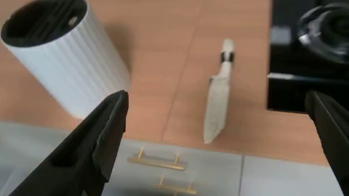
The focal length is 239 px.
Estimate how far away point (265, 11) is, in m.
0.557
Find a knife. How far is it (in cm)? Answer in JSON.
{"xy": [216, 95], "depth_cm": 44.6}
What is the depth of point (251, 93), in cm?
45.4
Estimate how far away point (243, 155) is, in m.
0.415
